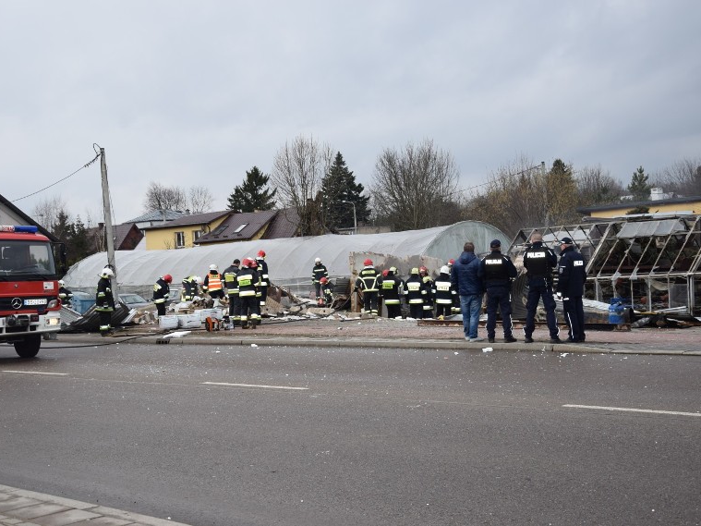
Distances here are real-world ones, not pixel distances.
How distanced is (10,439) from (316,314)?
18.8 m

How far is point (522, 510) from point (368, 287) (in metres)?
21.2

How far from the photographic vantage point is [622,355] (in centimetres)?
1320

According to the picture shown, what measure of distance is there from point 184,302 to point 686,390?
2263cm

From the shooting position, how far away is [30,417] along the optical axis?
9.63 m

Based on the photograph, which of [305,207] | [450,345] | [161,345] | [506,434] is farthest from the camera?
[305,207]

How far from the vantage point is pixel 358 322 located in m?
23.5

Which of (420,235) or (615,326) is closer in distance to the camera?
(615,326)

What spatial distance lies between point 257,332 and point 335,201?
55.3m

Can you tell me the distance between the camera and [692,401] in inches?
335

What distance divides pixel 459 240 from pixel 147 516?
3249cm

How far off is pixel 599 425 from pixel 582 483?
1.87 metres

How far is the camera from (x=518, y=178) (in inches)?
2277

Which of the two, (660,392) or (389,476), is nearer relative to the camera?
(389,476)

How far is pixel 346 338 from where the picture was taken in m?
18.4

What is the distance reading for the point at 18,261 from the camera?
55.8ft

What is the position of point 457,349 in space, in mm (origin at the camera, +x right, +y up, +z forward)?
(2128, -1725, 15499)

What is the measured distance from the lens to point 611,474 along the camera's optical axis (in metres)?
5.87

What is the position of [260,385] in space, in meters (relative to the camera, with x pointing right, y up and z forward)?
(-1.30, -1.78, 11.24)

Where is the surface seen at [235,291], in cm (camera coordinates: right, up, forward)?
(-338, -84, 2277)

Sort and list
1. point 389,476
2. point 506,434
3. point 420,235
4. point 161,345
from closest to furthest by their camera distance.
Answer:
point 389,476
point 506,434
point 161,345
point 420,235

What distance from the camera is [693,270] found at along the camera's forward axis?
68.6ft

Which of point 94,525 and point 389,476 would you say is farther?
point 389,476
